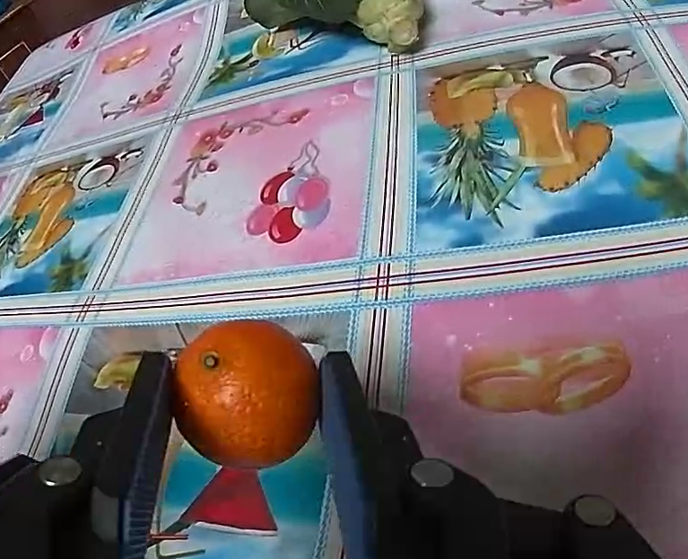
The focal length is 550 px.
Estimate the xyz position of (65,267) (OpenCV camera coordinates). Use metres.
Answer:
(-0.150, -0.005, 0.273)

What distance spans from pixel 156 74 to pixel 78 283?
20.5cm

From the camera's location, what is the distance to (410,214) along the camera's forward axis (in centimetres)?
21.8

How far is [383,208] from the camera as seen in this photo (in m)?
0.225

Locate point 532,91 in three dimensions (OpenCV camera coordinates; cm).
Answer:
(9.2, -8.5, 24.0)

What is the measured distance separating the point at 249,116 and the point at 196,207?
0.231 feet

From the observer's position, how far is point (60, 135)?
0.384 m

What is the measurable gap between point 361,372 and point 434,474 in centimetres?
9.9

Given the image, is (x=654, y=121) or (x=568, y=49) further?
(x=568, y=49)

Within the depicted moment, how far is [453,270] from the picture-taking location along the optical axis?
0.196m

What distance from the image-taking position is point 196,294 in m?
0.229

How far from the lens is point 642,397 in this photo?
5.75 inches

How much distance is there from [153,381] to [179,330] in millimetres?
119

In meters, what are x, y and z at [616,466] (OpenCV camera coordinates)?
(0.079, 0.053, 0.138)

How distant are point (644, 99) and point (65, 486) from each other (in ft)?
0.829

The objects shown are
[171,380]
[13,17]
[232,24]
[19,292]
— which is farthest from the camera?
[13,17]

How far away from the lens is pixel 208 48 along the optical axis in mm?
380

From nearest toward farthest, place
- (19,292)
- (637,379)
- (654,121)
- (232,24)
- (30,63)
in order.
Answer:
(637,379) → (654,121) → (19,292) → (232,24) → (30,63)

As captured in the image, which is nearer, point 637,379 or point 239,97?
point 637,379

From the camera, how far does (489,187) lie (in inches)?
8.39

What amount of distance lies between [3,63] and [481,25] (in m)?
1.395

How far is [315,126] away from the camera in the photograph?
27.6 cm
